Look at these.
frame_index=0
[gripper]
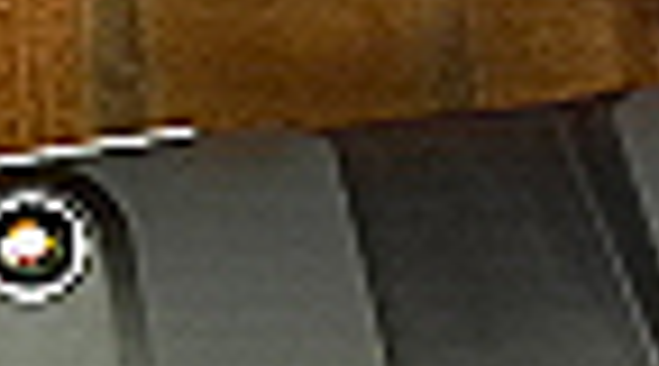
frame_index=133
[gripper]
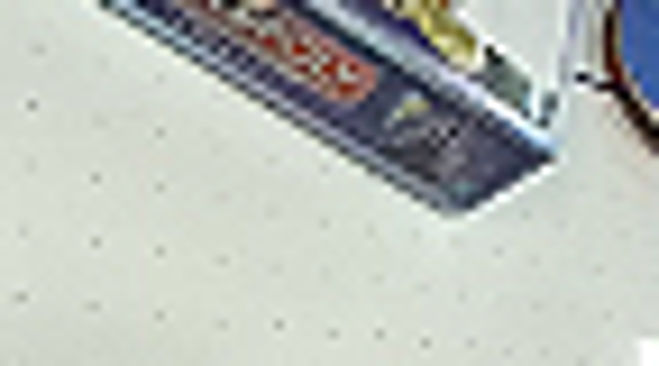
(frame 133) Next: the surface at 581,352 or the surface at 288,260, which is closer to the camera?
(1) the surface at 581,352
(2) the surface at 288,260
(2)
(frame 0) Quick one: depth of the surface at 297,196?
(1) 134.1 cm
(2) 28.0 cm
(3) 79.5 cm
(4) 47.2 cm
(4)
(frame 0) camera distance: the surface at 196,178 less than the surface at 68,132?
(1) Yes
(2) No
(1)
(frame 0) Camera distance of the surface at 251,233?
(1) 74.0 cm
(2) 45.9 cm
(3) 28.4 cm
(2)
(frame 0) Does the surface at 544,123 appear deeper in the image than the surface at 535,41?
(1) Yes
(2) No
(2)
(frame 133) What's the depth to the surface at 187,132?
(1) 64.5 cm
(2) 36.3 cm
(2)
